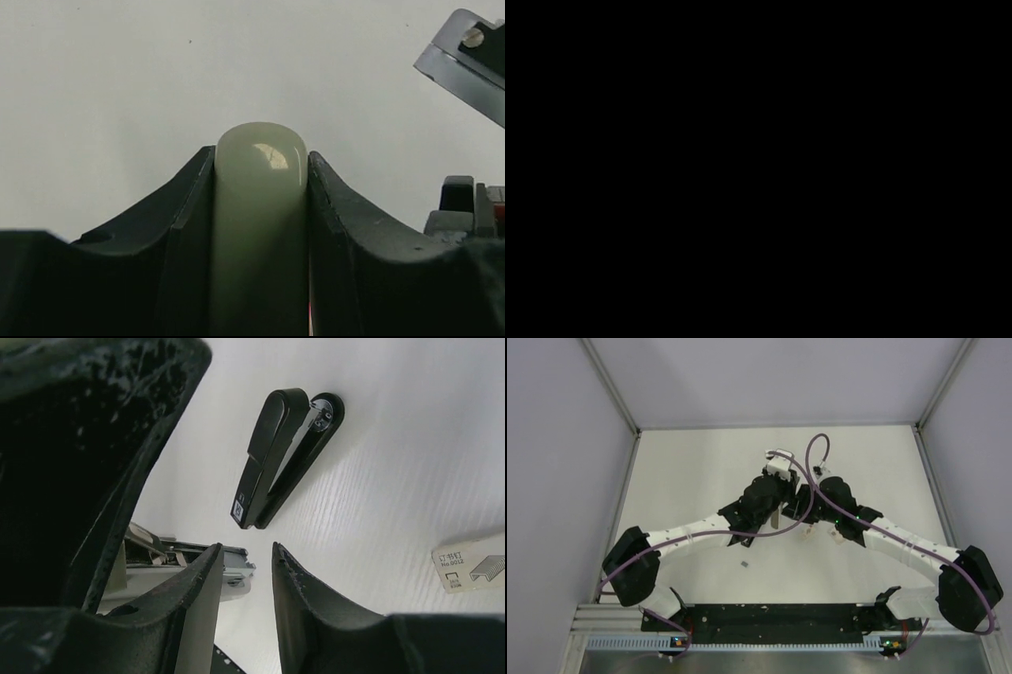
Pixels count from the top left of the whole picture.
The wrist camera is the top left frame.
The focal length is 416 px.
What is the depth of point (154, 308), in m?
0.063
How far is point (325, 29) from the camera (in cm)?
48.0
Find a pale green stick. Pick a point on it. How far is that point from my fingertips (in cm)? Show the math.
Where the fingertips would meet: at (259, 160), depth ≈ 14.9 cm
Pale green stick: at (261, 276), depth ≈ 10.7 cm
Forward = object depth - fingertip depth = 10.7 - 14.9 = -4.2 cm
Right of the fingertips ≈ 0.0 cm
Down from the fingertips ≈ 2.5 cm
Total distance = sqrt(forward^2 + right^2 + down^2) = sqrt((-4.2)^2 + 0.0^2 + 2.5^2) = 4.9 cm
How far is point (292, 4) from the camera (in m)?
0.496
